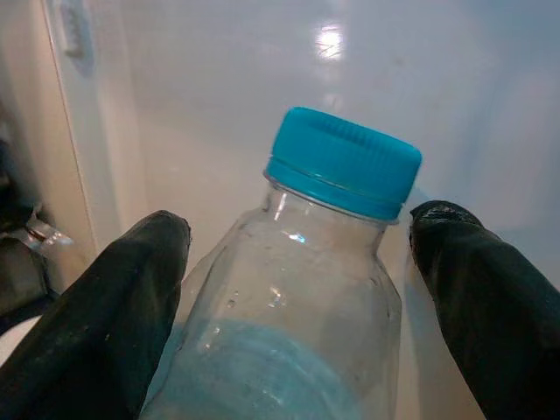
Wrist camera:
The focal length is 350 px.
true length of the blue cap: 33 mm
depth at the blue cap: 74 mm
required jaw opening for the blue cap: 19 mm
